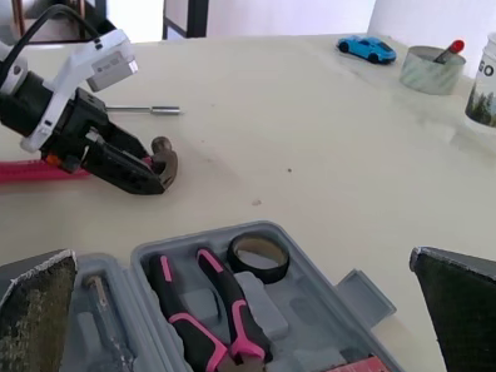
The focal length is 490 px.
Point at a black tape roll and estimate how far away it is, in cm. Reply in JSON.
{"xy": [257, 244], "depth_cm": 35.1}
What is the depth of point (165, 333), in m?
0.278
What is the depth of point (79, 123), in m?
0.380
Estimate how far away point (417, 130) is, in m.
0.582
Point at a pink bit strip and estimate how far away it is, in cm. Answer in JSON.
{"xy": [221, 351], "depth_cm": 27.1}
